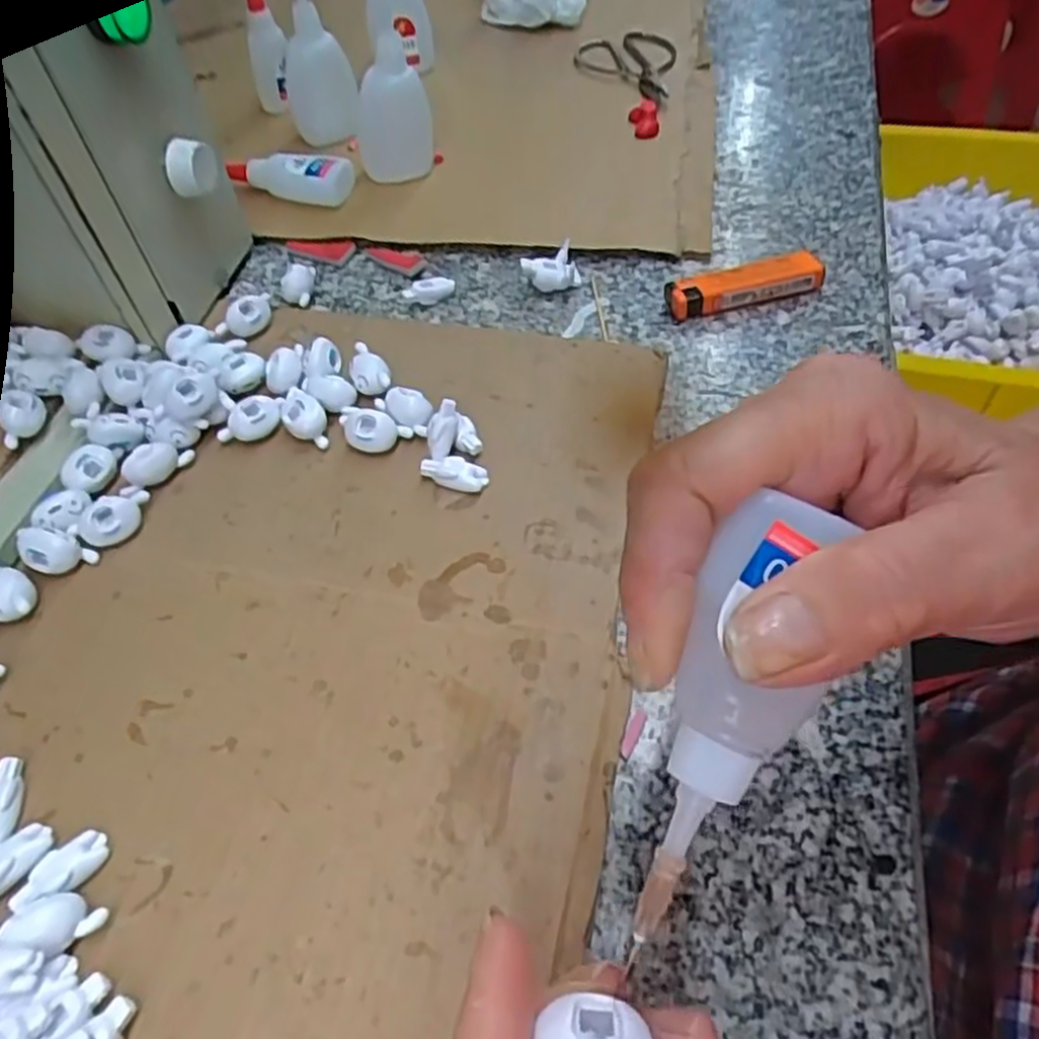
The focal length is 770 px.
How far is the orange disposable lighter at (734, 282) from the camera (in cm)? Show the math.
Opposite edges: (666, 303), (824, 266)
Actual size across the line of sight ≈ 8.5 cm
Size in pixels = √((824 - 666)² + (303 - 266)²) = 162 px
Depth = focal length × actual size / size in pixels = 770 × 8.5 / 162 = 40.4 cm
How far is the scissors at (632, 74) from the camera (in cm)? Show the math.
Opposite edges: (638, 30), (639, 139)
Actual size across the line of sight ≈ 7.8 cm
Size in pixels = √((639 - 638)² + (139 - 30)²) = 109 px
Depth = focal length × actual size / size in pixels = 770 × 7.8 / 109 = 55.1 cm
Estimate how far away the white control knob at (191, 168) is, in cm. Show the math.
Opposite edges: (191, 139), (191, 199)
Actual size across the line of sight ≈ 2.9 cm
Size in pixels = 199 - 139 = 60 px
Depth = focal length × actual size / size in pixels = 770 × 2.9 / 60 = 37.2 cm
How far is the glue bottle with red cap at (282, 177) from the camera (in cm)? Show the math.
Opposite edges: (227, 172), (354, 183)
Actual size across the line of sight ≈ 7.9 cm
Size in pixels = √((354 - 227)² + (183 - 172)²) = 127 px
Depth = focal length × actual size / size in pixels = 770 × 7.9 / 127 = 47.9 cm
